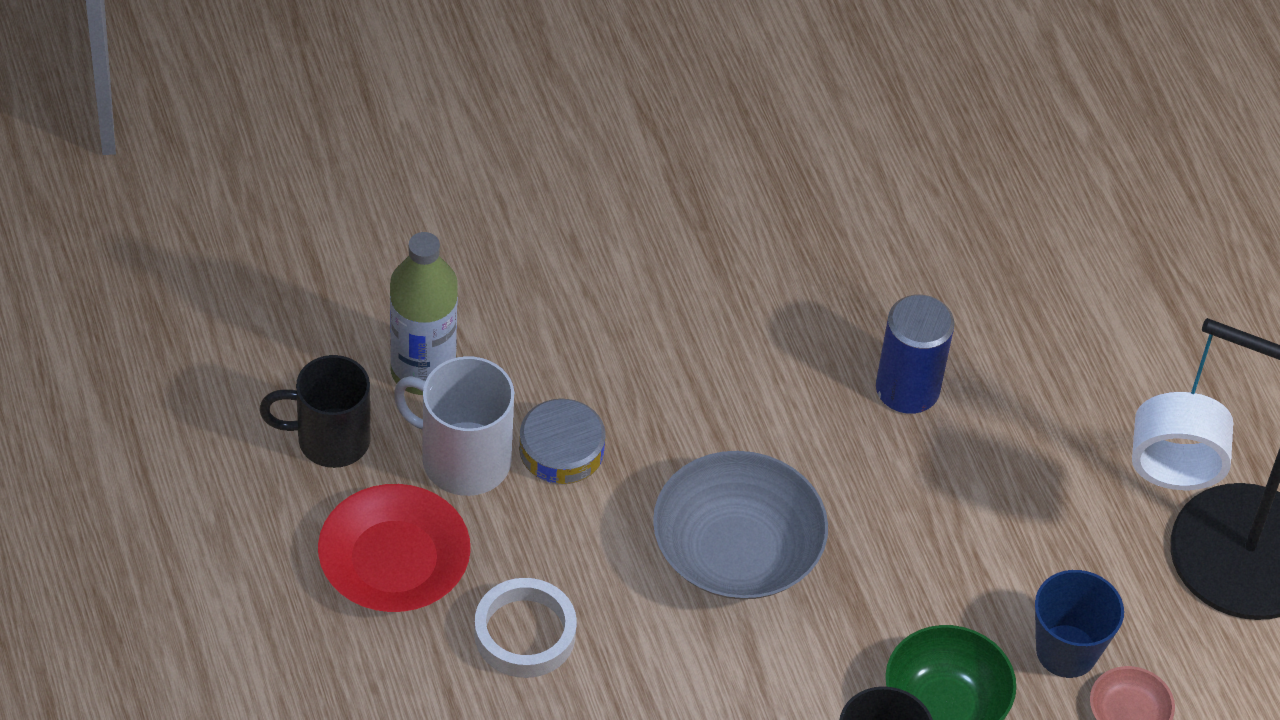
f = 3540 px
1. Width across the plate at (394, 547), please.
0.15 m
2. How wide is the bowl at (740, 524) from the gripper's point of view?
0.17 m
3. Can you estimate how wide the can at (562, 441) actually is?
0.08 m
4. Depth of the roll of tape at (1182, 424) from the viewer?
3.29 m
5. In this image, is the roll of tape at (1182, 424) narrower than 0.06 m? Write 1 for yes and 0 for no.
0
